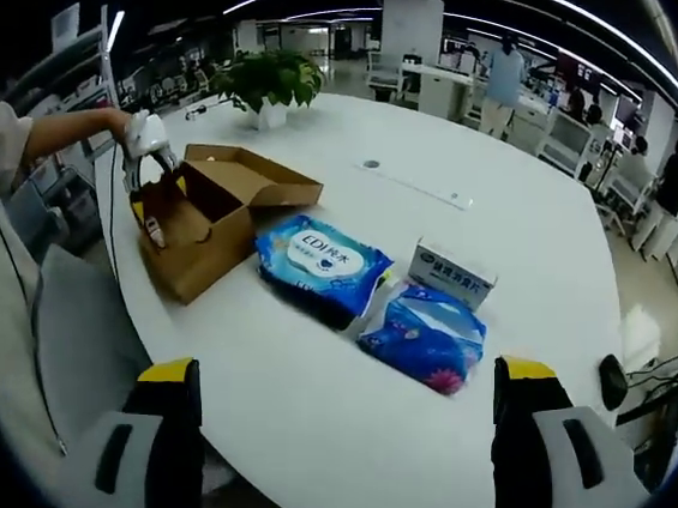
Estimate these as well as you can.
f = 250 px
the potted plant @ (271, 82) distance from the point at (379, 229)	23.5 in
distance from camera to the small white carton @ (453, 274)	12.1 in
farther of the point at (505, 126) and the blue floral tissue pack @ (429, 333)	the point at (505, 126)
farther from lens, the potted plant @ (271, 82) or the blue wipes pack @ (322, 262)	the potted plant
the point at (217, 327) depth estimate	12.1 in
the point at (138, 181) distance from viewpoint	13.3 in
